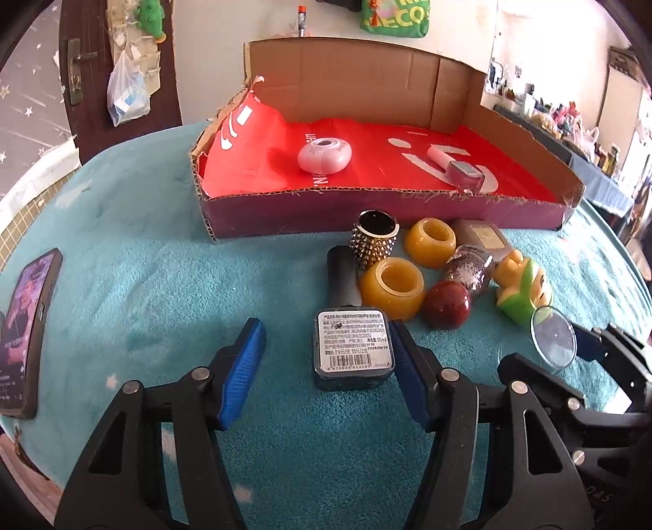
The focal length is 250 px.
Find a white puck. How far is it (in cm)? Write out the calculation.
Position in the image: (324, 155)
Endpoints: (297, 157), (351, 157)
Size in the image = 351 − 297 = 54 px
True size ≈ 4.8 cm
Depth = focal length × true size / size in the image = 250 × 4.8 / 54 = 22.2 cm
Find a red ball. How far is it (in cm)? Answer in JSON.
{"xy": [446, 304], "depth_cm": 11.4}
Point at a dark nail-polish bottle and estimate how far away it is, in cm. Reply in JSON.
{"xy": [353, 350], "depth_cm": 9.7}
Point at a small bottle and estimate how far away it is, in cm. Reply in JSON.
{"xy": [462, 170], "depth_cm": 21.3}
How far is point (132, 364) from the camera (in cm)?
9.6
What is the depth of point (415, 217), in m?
0.161
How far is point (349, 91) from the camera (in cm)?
30.9
